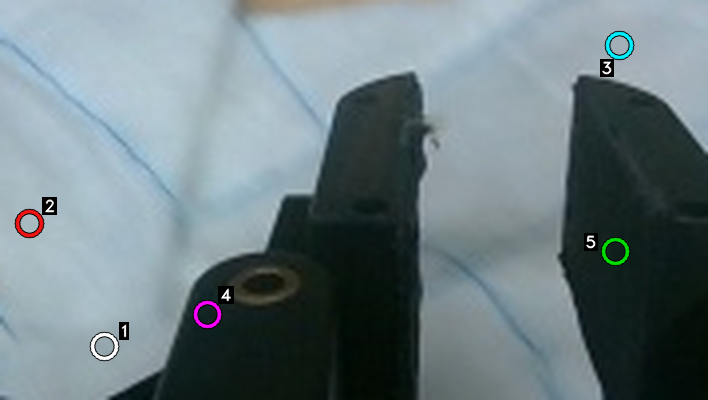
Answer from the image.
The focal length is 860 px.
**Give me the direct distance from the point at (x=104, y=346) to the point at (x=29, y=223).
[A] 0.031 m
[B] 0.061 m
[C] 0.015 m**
[A] 0.031 m

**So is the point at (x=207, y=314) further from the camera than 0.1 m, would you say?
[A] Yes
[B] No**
[B] No

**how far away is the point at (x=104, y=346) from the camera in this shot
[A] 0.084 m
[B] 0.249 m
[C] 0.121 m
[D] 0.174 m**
[D] 0.174 m

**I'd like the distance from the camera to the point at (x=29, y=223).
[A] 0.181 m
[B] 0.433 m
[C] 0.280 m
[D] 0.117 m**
[A] 0.181 m

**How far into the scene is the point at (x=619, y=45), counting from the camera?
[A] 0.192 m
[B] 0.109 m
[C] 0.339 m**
[A] 0.192 m

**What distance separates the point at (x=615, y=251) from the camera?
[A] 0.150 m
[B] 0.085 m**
[B] 0.085 m

